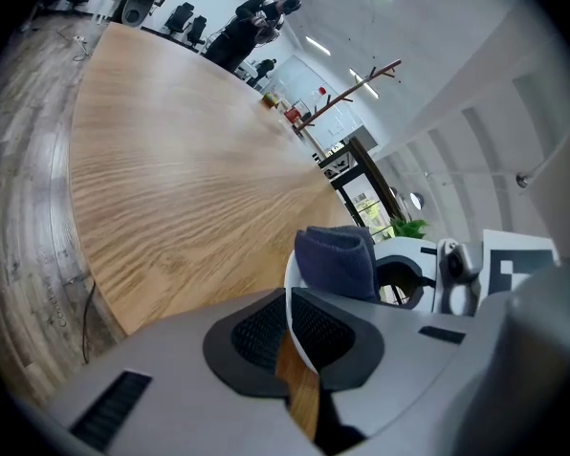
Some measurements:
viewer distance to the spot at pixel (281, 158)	28.6 centimeters
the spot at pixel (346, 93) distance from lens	72.0 centimeters
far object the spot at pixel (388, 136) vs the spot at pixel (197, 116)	the spot at pixel (388, 136)
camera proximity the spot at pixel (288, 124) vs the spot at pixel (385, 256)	the spot at pixel (385, 256)
